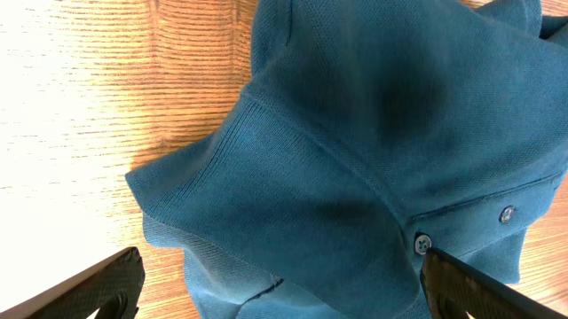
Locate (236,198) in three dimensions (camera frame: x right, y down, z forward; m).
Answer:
(-0.021, 0.017, 0.129)

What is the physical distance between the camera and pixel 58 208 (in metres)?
0.140

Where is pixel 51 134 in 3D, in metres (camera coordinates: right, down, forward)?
(-0.105, -0.012, 0.128)

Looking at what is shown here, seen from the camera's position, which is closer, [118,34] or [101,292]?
[101,292]

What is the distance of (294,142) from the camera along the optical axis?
0.404 feet

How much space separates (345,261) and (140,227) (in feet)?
0.365

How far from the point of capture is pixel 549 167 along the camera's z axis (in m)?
0.167

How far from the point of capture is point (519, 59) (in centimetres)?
14.0

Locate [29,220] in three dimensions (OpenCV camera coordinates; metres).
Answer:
(-0.123, 0.029, 0.137)

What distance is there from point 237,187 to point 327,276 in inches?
2.42

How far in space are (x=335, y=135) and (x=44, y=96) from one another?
12.7 centimetres

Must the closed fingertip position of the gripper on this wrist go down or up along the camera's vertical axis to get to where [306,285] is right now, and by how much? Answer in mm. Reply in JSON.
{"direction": "down", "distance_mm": 28}

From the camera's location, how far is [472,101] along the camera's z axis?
0.137m

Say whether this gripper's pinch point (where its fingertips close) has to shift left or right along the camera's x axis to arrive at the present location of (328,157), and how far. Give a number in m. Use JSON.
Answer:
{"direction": "right", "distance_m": 0.021}

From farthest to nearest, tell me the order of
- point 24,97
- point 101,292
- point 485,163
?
1. point 485,163
2. point 24,97
3. point 101,292

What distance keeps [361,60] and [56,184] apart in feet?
0.504

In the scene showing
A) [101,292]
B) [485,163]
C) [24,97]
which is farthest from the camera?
[485,163]

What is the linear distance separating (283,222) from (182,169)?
0.053 metres

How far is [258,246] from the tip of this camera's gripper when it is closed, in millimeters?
43

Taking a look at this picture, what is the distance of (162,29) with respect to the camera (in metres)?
0.129

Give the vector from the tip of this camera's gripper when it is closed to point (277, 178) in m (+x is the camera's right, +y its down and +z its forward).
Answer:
(-0.002, -0.026, 0.033)

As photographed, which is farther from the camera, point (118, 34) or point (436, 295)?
point (118, 34)

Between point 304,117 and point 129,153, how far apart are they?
90 mm

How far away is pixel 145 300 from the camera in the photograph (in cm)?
17.6

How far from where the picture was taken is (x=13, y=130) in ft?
0.402

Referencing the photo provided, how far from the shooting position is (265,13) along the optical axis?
12.3cm

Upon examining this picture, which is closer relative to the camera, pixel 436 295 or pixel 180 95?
pixel 436 295
